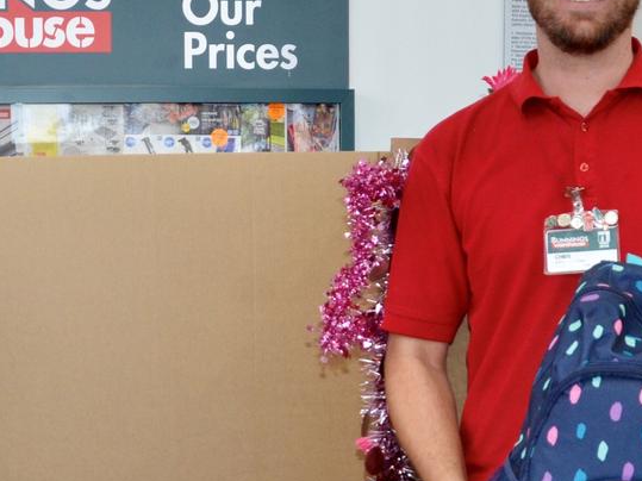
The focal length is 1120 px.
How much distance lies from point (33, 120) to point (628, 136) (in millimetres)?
1675

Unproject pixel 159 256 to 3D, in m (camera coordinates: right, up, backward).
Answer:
(-0.31, -0.03, -2.15)

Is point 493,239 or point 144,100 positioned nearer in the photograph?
point 493,239

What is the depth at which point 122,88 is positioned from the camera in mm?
2856

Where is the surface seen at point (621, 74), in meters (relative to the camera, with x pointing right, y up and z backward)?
(0.42, 0.23, -1.67)

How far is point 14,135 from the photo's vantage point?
9.23ft

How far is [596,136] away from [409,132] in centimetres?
151

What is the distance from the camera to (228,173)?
7.10 ft

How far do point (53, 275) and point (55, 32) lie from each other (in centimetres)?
98

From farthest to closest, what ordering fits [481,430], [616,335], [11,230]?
1. [11,230]
2. [481,430]
3. [616,335]

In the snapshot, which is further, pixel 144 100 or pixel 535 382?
pixel 144 100

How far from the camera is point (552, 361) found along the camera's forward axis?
1338 millimetres

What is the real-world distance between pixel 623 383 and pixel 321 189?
1.00 metres

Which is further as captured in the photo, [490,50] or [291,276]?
[490,50]

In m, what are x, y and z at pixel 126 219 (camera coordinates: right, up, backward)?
(-0.37, 0.04, -2.13)

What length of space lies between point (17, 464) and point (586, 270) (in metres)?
1.14

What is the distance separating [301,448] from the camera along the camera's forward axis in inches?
86.7

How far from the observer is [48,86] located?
2.83m

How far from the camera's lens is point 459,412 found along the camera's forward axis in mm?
2071

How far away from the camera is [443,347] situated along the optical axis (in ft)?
5.58

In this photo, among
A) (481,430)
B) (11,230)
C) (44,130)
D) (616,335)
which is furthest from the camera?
(44,130)

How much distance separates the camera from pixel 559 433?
1291 millimetres

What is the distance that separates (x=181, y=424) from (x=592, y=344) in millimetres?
1037
